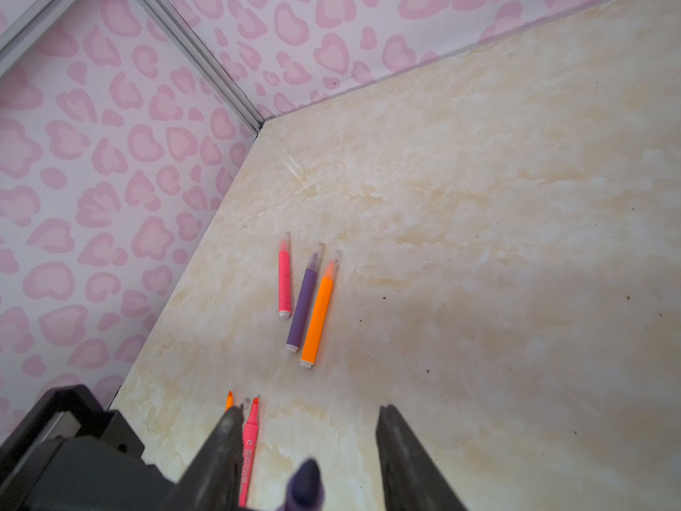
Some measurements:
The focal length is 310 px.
Q: how far are the fingertips from the pink pen near (251, 427)? Give it in mm.
=> 284
Distance between end-effector fingertips and the pen cap near (313, 266)? Give it in mm.
=> 311
Would the hand remain short of the purple pen near (303, 302) following a 120 millimeters forward move along its axis? (yes/no)
=> Yes.
